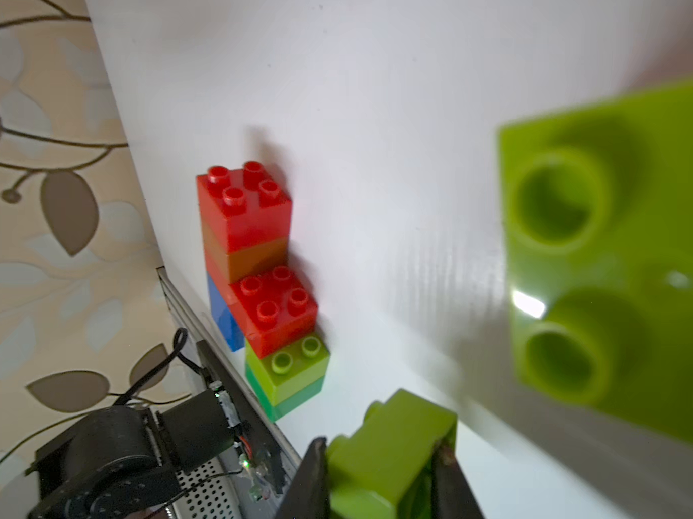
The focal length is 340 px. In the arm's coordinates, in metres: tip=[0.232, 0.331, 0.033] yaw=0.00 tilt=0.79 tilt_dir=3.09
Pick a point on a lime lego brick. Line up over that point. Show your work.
Lime lego brick: pixel (384, 476)
Where the gripper would land: (379, 463)
Gap right in the image: about 0.008 m
Gap up in the image: about 0.008 m (as if seen from straight overhead; perspective puts the point's pixel below the landing spot)
Image right, in the arm's axes = (cos(yaw), sin(yaw)) = (cos(0.00), sin(0.00)) = (1.000, 0.000)
Image up, in the arm's axes = (-sin(yaw), cos(yaw)) = (0.000, 1.000)
Move = gap right * image right + gap up * image up = 0.008 * (1.000, 0.000) + 0.008 * (0.000, 1.000) = (0.008, 0.008) m
Target = tip + move = (0.232, 0.331) + (0.008, 0.008) = (0.240, 0.339) m
Length of the move = sqrt(0.008^2 + 0.008^2) = 0.011 m
Lined up before moving (within 0.02 m)? 0.011 < 0.02, so yes
